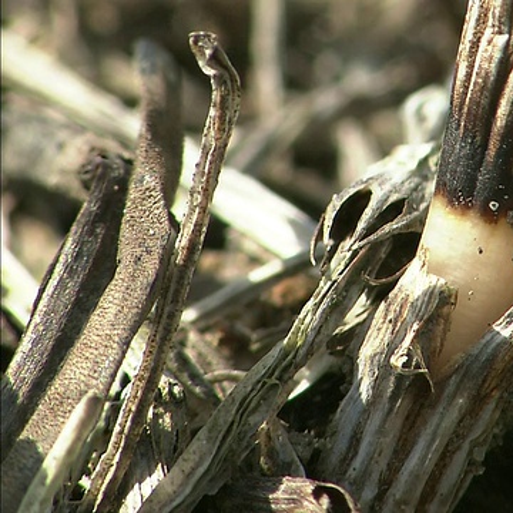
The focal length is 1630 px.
The scene depth at the white stem base is 9.8 cm.
Pixel [163, 435] lies at roughly 9.7 cm from the camera.
The z-distance from the camera to pixel [482, 344] is 9.7 cm.
In the depth comparison of pixel [150, 126] and pixel [433, 52], the closer one is pixel [150, 126].
Measured point to point, the white stem base at [475, 270] and pixel [150, 126] are 2.5 cm apart.
